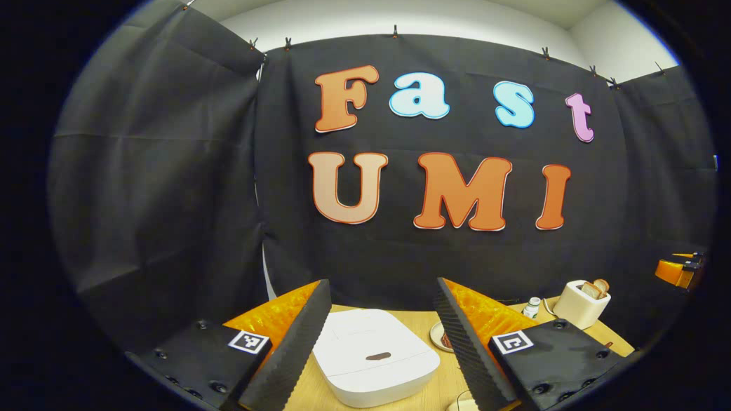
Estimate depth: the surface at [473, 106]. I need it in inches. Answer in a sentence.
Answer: The surface at [473, 106] lies at roughly 26.4in from the camera.
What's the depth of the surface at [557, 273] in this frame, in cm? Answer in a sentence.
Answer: The surface at [557, 273] is at a depth of 67.8cm.
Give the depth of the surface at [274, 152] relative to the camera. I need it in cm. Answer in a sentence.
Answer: The distance from the camera to the surface at [274, 152] is 86.1cm.
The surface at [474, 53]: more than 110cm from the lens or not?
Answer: No.
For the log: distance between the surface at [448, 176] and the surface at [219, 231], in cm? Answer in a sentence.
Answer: The surface at [448, 176] and the surface at [219, 231] sit about 86.1cm from each other.
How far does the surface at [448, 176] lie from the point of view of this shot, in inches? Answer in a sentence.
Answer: The surface at [448, 176] sits 28.4in from the camera.
